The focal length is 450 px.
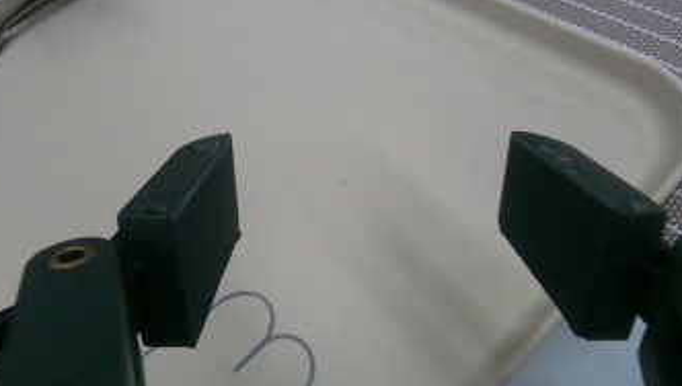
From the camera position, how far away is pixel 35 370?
53 mm

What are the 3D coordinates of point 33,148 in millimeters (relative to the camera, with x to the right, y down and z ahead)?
(-162, -23, 231)

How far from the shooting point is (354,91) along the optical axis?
20.1 centimetres

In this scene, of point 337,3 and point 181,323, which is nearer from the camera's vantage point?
point 181,323

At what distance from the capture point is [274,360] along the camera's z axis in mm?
150

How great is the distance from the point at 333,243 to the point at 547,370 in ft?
0.259

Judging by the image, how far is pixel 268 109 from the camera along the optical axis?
208 mm

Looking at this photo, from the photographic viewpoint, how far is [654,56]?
0.589ft

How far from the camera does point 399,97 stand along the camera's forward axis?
194 millimetres

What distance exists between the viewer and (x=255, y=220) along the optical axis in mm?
179

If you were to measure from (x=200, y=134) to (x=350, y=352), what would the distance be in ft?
0.403

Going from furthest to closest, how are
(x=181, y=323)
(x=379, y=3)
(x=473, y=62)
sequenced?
(x=379, y=3)
(x=473, y=62)
(x=181, y=323)

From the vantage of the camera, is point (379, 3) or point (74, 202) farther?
point (379, 3)

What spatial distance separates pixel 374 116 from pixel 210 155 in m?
0.110

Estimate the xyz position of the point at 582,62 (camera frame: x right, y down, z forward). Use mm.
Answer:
(98, -53, 178)

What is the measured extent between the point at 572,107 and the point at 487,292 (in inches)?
3.24

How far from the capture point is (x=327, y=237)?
0.552ft
